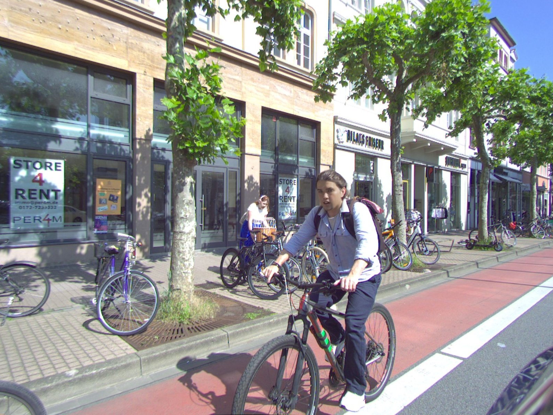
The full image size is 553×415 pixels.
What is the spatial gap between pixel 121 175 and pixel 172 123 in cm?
546

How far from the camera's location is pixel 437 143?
20.0 m

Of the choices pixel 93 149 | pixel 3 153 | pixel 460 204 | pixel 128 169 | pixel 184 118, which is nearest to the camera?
pixel 184 118

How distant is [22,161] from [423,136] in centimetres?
1703

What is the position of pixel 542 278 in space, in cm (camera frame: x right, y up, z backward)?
(575, -149, -788)

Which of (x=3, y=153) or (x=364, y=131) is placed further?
(x=364, y=131)

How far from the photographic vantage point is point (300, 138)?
1317 cm

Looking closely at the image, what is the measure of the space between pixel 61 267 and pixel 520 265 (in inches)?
459

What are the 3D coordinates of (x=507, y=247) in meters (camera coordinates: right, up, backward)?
(8.52, -1.43, -13.37)

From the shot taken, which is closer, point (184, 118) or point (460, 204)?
point (184, 118)

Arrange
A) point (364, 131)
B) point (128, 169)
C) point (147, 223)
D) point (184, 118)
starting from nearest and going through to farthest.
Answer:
point (184, 118) < point (128, 169) < point (364, 131) < point (147, 223)

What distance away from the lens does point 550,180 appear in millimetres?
47786

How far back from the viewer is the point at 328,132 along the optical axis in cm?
1400

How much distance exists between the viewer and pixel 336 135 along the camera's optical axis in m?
14.4

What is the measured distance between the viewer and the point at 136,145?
8.38 m

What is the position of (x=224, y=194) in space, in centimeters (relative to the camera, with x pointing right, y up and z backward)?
(-164, 37, -1062)

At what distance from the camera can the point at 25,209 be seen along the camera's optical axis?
6.95m

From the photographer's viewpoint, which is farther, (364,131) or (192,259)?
(364,131)

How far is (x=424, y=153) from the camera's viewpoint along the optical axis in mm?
20377

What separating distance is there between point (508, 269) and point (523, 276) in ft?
3.22

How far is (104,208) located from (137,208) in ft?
2.52

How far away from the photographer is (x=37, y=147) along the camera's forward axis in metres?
7.10

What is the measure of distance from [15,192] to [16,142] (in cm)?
101
